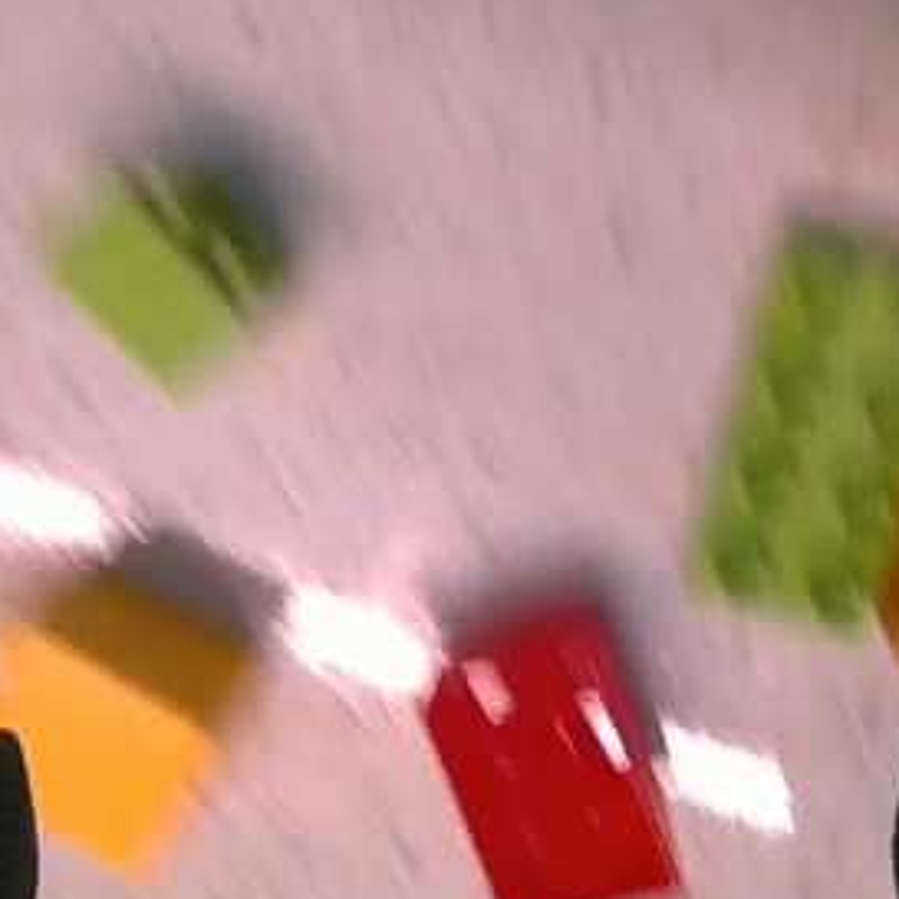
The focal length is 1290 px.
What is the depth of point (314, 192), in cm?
22.8
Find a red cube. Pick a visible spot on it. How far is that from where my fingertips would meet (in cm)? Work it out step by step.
Where the fingertips would meet: pixel (465, 798), depth ≈ 9.3 cm
Red cube: pixel (531, 716), depth ≈ 21.4 cm
Ahead = object depth - fingertip depth = 21.4 - 9.3 = 12.1 cm
Right of the fingertips ≈ 1.3 cm
Down from the fingertips ≈ 3.1 cm
Total distance = √(ahead² + right² + down²) = √(12.1² + 1.3² + 3.1²) = 12.6 cm
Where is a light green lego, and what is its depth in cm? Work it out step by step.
Location: (854, 330)
Opposite edges: (777, 608), (881, 244)
Span in the image = √((881 - 777)² + (608 - 244)²) = 379 px
Real span ≈ 6.4 cm
Depth = focal length · real span / span in the image = 1290 · 6.4 / 379 = 21.8 cm
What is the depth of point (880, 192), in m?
0.21
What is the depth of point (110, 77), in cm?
23.0
